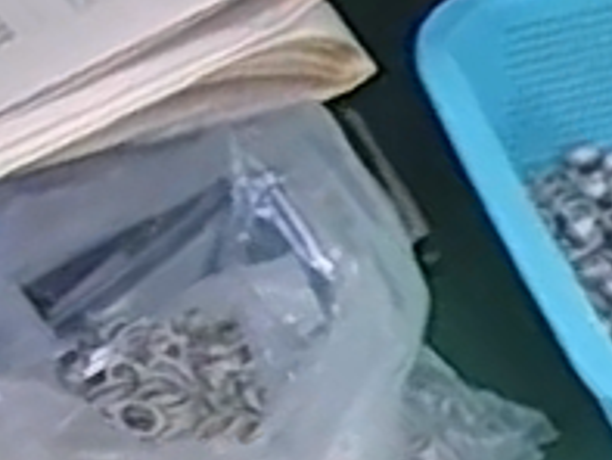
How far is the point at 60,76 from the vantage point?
0.502 meters

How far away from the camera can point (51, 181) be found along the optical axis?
1.782ft

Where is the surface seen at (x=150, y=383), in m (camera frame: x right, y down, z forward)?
(-0.044, 0.044, 0.516)

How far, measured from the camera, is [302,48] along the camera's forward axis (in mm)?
528

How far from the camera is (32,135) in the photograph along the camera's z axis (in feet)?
1.624

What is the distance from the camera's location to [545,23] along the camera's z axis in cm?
60.5

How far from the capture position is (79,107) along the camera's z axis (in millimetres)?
499

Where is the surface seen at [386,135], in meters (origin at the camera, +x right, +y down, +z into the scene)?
(0.030, -0.035, 0.663)

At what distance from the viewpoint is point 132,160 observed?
21.50 inches

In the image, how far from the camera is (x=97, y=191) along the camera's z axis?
0.550 meters

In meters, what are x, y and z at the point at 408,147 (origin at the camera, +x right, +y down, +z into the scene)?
(0.038, -0.031, 0.668)

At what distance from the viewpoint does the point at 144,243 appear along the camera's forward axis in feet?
1.878
